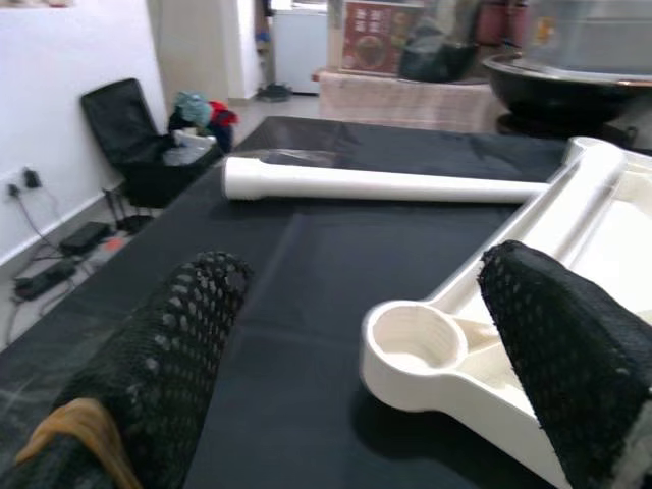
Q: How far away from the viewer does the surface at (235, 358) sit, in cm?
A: 26.7 centimeters.
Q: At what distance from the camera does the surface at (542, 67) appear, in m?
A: 0.885 meters.
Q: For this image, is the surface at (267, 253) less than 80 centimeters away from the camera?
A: Yep.
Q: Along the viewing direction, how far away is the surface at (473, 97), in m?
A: 1.080 meters.
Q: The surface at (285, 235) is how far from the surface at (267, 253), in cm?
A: 3.3 centimeters.
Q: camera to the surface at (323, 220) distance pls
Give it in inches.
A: 16.6 inches.
